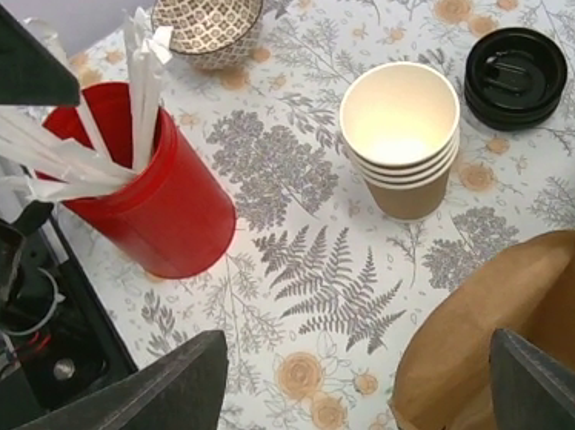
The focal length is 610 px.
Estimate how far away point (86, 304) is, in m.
0.566
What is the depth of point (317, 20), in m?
0.652
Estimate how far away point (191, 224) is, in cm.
50.2
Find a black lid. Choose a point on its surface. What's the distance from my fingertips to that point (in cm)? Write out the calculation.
Where the fingertips would meet: pixel (356, 345), depth ≈ 14.9 cm
Black lid: pixel (517, 68), depth ≈ 55.6 cm
Ahead = object depth - fingertip depth = 55.6 - 14.9 = 40.7 cm
Right of the fingertips ≈ 14.5 cm
Down from the fingertips ≈ -20.3 cm
Total distance = sqrt(ahead^2 + right^2 + down^2) = sqrt(40.7^2 + 14.5^2 + (-20.3)^2) = 47.7 cm
